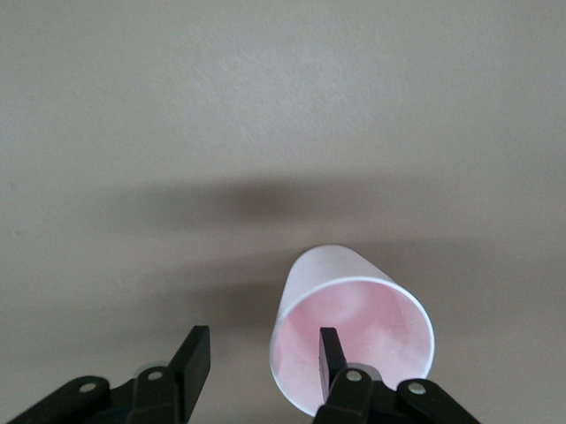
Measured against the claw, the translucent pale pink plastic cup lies right.
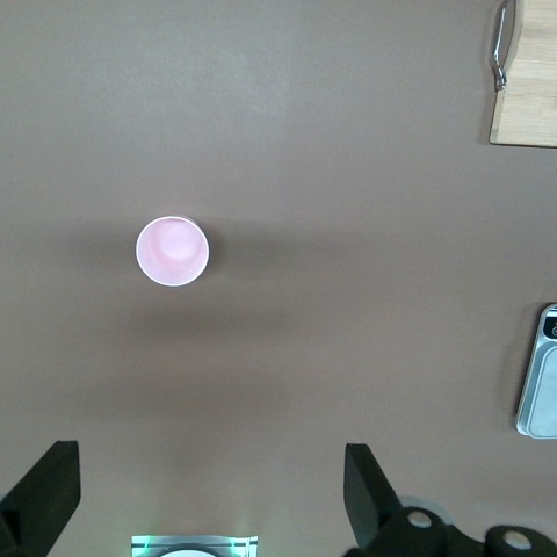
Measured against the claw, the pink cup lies left.
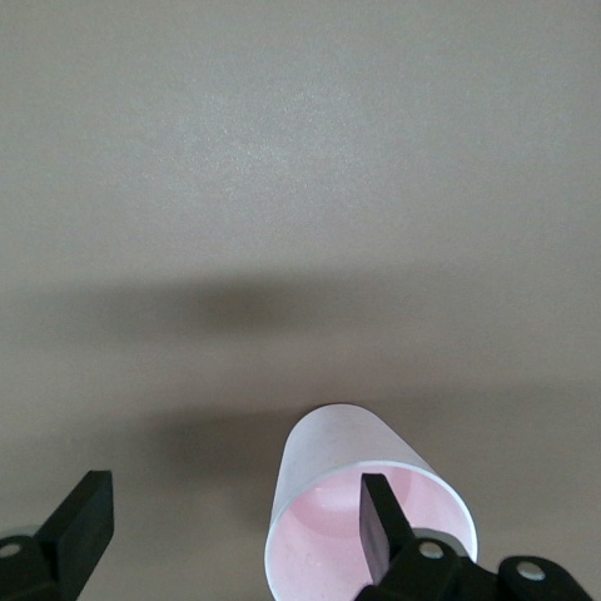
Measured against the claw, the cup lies right.
